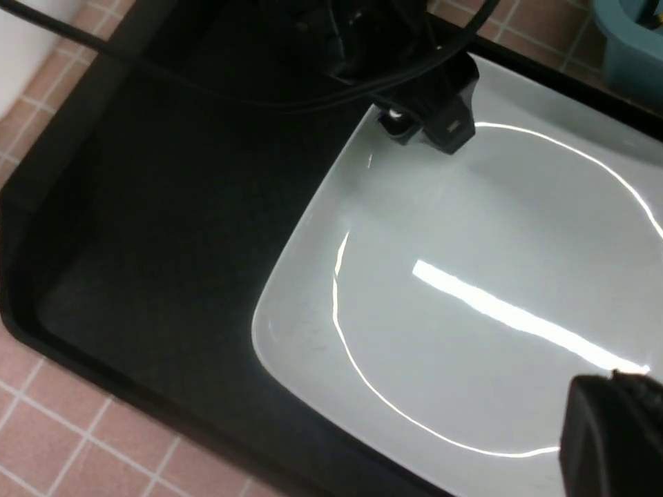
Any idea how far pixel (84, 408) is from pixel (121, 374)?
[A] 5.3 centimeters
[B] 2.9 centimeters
B
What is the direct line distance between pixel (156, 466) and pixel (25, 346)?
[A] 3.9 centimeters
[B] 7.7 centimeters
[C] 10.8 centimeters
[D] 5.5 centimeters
C
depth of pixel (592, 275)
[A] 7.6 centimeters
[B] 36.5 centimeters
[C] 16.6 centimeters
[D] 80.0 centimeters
B
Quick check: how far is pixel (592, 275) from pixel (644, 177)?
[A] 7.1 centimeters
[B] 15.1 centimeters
A
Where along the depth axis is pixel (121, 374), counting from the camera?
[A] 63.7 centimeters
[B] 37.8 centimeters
B
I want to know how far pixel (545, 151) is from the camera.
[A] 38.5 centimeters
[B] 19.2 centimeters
A
